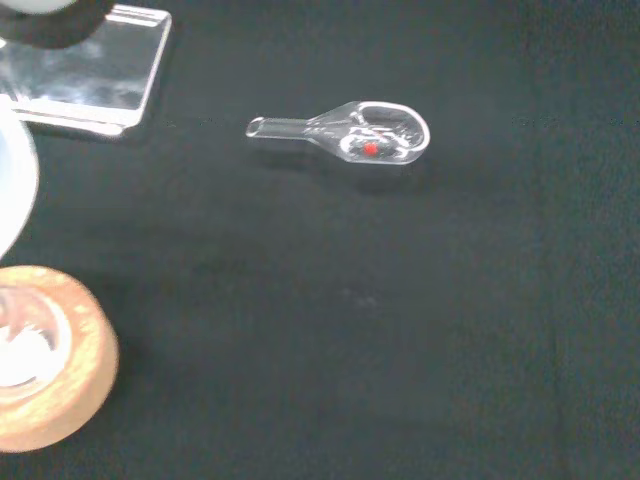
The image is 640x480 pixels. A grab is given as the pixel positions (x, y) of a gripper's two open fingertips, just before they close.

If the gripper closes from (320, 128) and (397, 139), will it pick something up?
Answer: No

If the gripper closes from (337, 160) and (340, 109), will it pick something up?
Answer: Yes

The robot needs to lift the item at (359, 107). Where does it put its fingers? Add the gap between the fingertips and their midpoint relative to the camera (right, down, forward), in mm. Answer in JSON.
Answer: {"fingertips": [[327, 109], [373, 169]], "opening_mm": 51, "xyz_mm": [16, -62, 370]}

